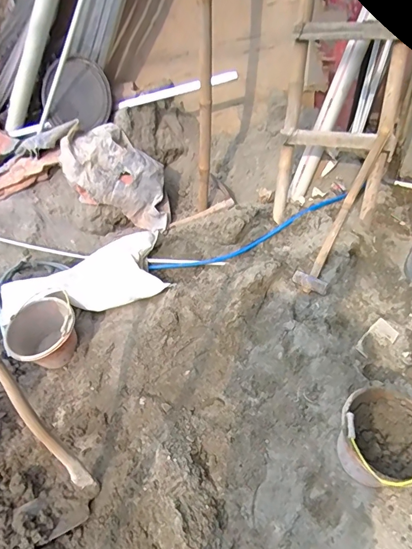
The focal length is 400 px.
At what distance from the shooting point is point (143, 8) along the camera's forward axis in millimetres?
2081

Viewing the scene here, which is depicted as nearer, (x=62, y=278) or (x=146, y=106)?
(x=62, y=278)

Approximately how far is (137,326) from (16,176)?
3.654 feet

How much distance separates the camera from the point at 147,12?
2.101 metres

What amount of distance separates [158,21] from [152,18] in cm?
3.6

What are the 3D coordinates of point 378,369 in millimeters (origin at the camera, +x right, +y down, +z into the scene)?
(655, 360, 1530)

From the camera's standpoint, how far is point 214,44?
7.123 ft

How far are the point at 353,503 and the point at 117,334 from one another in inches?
42.76

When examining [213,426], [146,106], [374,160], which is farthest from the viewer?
[146,106]

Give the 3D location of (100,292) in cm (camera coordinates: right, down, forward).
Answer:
(-48.6, 8.2, 185.7)

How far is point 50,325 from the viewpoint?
1814mm

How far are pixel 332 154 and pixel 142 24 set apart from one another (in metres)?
1.222

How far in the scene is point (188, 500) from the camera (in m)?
1.223

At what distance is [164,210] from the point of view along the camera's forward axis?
7.414 ft

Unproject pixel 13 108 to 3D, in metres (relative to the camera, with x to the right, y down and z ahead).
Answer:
(-1.168, -1.006, 2.448)

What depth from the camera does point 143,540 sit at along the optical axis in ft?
4.001

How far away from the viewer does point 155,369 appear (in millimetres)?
1684

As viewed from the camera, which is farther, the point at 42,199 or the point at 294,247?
the point at 42,199

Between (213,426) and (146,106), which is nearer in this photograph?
(213,426)

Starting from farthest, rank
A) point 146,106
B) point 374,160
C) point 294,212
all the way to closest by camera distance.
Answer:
point 146,106
point 294,212
point 374,160

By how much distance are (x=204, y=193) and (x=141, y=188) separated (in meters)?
0.361

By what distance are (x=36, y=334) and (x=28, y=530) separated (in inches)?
30.79

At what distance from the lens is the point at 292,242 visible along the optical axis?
195.7 centimetres
